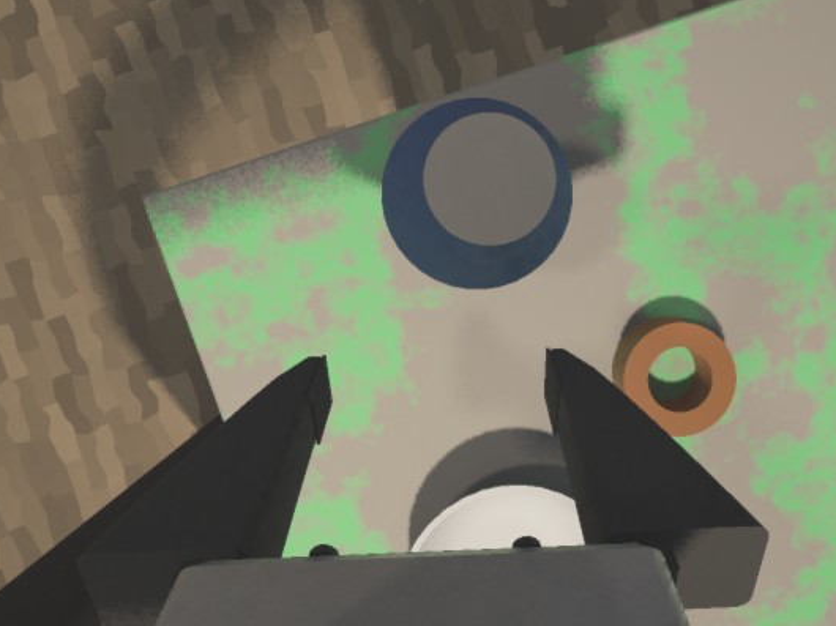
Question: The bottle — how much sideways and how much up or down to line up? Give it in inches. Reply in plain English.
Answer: 0.4 inches right and 2.4 inches up in the end effector's frame.

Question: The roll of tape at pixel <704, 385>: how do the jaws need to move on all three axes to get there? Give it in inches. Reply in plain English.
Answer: 5.1 inches right, 3.0 inches down and 3.5 inches forward, relative to the hand.

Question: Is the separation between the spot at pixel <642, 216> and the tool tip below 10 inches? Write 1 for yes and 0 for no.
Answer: 1

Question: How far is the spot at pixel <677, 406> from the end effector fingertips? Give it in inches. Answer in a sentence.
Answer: I estimate 6.6 inches.

